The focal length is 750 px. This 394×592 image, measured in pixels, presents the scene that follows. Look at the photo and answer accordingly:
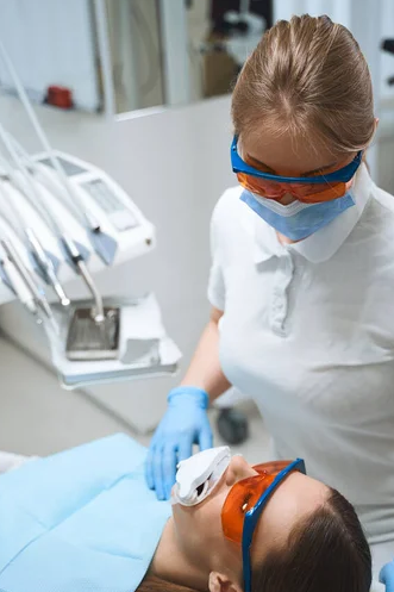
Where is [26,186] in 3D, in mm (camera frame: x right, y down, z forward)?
(-319, -205, 1409)

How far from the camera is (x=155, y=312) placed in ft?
4.69

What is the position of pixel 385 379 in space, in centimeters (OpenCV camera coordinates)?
(30, 13, 119)

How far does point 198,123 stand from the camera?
2.26 meters

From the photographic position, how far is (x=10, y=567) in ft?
3.99

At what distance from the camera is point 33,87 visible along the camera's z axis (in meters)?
1.95

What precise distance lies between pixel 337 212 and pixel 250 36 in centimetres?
128

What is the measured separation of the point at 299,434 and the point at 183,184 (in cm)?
118

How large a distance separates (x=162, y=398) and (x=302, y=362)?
4.34 feet

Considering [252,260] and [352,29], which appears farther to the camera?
[352,29]

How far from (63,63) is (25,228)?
766 millimetres

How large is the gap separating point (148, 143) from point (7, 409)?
0.87m

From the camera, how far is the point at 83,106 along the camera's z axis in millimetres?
1956

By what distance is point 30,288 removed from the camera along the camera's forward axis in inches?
49.0

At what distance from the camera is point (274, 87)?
1024 mm

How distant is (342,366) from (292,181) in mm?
339

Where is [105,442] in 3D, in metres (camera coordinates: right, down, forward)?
(-0.18, 0.30, 1.50)

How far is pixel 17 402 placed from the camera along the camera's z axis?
71.3 inches

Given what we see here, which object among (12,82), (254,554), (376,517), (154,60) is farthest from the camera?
(154,60)

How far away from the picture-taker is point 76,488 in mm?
1383

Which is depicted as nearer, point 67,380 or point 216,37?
point 67,380

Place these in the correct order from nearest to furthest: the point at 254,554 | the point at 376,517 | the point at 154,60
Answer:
the point at 254,554 < the point at 376,517 < the point at 154,60

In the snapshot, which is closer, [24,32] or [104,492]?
[104,492]
